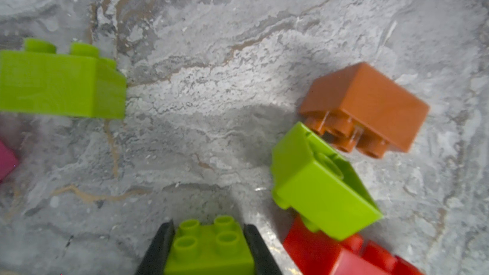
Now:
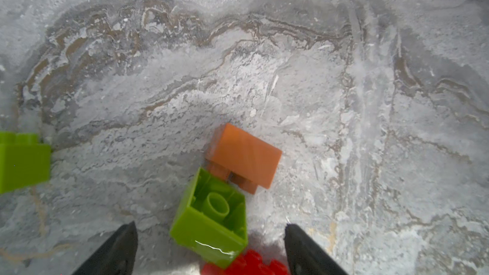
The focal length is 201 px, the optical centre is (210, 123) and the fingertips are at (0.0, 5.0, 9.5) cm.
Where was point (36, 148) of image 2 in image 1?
[117, 77]
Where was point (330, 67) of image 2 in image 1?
[466, 17]
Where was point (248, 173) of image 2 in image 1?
[383, 128]
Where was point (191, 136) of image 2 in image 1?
[283, 86]
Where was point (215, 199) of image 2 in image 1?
[325, 160]
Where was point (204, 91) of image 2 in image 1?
[303, 32]
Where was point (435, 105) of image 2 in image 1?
out of view
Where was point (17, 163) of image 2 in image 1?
[103, 88]
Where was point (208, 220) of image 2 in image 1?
[335, 179]
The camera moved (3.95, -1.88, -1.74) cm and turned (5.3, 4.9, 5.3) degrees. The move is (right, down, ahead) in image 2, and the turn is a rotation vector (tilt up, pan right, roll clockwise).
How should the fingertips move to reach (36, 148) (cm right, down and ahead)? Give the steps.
In image 1: (117, 77)
Lens distortion: small
Corrected for the turn = (117, 77) rotated by (-5.3, -4.9, -5.3) degrees = (94, 104)
Shift in x = 94 - 36 = 58 px
Pixels from centre = 94 - 210 = -116 px
Depth = (focal length · move right - pixels from centre · move ahead) / shift = (201 · 3.95 - (-116) · (-1.74)) / 58 = (793.95 - 201.84) / 58 = 592.11 / 58 = 10.2 cm
Right of the camera = (x - centre x) · depth / focal length = (36 - 210) · 10.2 / 201 = -8.8 cm
Down from the camera = (y - centre y) · depth / focal length = (148 - 123) · 10.2 / 201 = 1.3 cm
Offset = (right, down, depth) - fingertips = (-8.8, 1.3, 10.2) - (0.0, 5.0, 9.5) = (-8.8, -3.7, 0.7) cm
Would the fingertips close on that exact spot? no
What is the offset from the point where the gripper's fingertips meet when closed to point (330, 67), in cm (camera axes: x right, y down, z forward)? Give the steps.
In image 1: (466, 17)
Lens distortion: small
Corrected for the turn = (466, 17) rotated by (-5.3, -4.9, -5.3) degrees = (407, 29)
Shift in x = 407 - 330 = 77 px
Pixels from centre = 407 - 210 = 197 px
Depth = (focal length · move right - pixels from centre · move ahead) / shift = (201 · 3.95 - 197 · (-1.74)) / 77 = (793.95 - (-342.78)) / 77 = 1136.73 / 77 = 14.8 cm
Right of the camera ≈ 8.9 cm
Down from the camera ≈ -3.8 cm
Offset = (right, down, depth) - fingertips = (8.9, -3.8, 14.8) - (0.0, 5.0, 9.5) = (8.9, -8.8, 5.3) cm
Would the fingertips close on that exact spot? no
